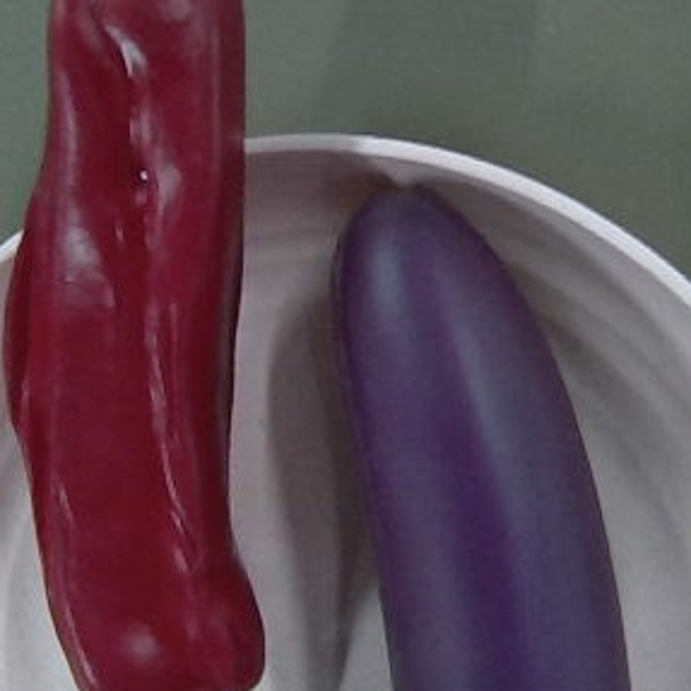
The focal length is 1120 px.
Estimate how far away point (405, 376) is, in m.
0.181
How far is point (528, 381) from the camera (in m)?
0.181
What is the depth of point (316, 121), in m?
0.223
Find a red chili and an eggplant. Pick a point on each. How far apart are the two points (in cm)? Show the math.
Red chili: pixel (123, 282), depth ≈ 17.5 cm
Eggplant: pixel (499, 598), depth ≈ 17.4 cm
Offset in the image plane ≈ 7.7 cm
Depth offset = 17.5 - 17.4 = 0.1 cm
Distance = sqrt(offset in the image plane^2 + depth offset^2) = sqrt(7.7^2 + 0.1^2) = 7.7 cm
